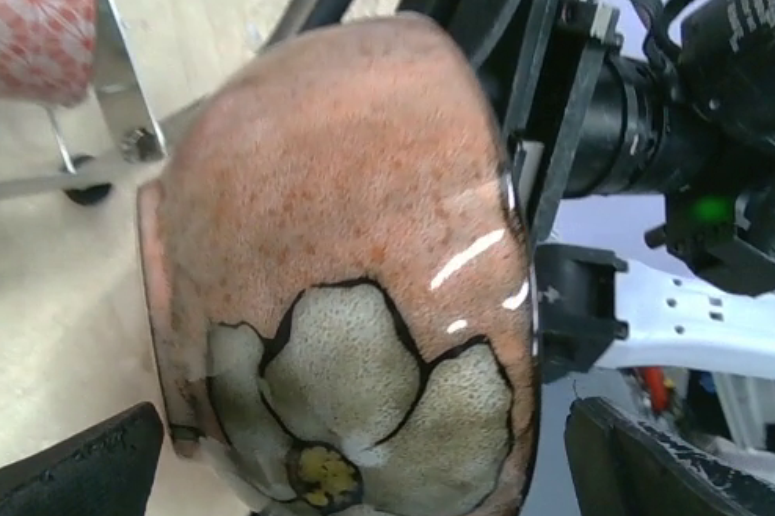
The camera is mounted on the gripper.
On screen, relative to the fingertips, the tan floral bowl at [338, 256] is higher.
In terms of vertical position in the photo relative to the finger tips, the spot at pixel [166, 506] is further down.
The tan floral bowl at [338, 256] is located 40 millimeters from the end effector's fingertips.
